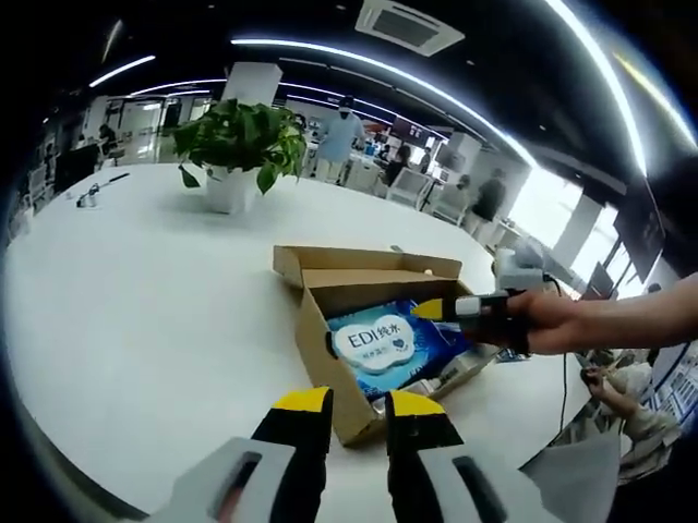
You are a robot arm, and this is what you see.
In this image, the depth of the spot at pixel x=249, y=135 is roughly thirty-four centimetres.
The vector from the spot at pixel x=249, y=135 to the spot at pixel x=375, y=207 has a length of sixty-seven centimetres.
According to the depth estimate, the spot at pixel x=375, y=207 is ninety-four centimetres from the camera.
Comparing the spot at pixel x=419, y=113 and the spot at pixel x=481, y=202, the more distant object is the spot at pixel x=419, y=113.
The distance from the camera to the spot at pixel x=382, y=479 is seventeen centimetres.
